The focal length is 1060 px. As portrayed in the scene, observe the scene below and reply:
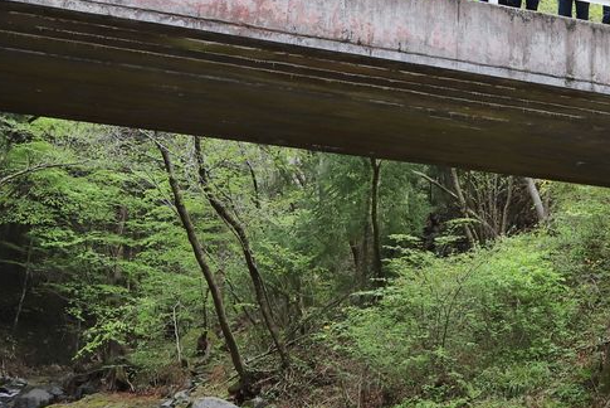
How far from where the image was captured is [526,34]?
10.9 metres

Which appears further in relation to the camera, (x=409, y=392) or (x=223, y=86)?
(x=409, y=392)

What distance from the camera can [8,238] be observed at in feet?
117

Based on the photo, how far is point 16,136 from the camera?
2564 centimetres

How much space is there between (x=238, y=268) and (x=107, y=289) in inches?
142

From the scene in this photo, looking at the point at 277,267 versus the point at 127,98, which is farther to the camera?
the point at 277,267

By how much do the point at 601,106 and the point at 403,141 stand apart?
3.03 m

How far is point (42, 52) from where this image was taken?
36.5ft

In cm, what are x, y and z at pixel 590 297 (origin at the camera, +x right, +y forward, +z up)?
(571, 2093, -187)

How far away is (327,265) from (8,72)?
14.7 meters

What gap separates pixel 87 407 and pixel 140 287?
3.60 m

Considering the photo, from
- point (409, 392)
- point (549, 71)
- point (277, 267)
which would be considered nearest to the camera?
point (549, 71)

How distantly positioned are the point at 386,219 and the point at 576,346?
6.49m

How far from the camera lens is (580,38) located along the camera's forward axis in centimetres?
1113

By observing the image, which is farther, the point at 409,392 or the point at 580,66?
the point at 409,392

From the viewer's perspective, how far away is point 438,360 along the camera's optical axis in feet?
69.9

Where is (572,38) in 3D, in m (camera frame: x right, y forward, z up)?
(2.84, 11.11, 1.75)

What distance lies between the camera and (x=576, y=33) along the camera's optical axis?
11.1 meters

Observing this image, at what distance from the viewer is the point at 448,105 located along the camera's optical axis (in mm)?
12031

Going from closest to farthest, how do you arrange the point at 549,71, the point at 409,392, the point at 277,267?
the point at 549,71 < the point at 409,392 < the point at 277,267

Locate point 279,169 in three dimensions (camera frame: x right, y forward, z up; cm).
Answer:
(-64, 2824, 91)

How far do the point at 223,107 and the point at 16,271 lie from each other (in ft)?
85.4

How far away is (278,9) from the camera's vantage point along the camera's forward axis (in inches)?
397
